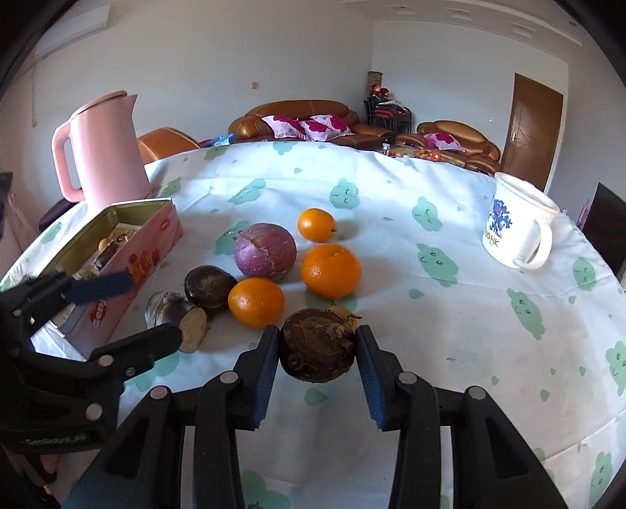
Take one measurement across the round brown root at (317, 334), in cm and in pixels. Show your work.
Physical span ≈ 3.8 cm
Edge pixels: (315, 383), (319, 308)
Span in the image = √((319 - 315)² + (383 - 308)²) = 75 px
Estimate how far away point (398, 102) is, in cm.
314.0
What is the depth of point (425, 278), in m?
0.209
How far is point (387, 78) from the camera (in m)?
3.149
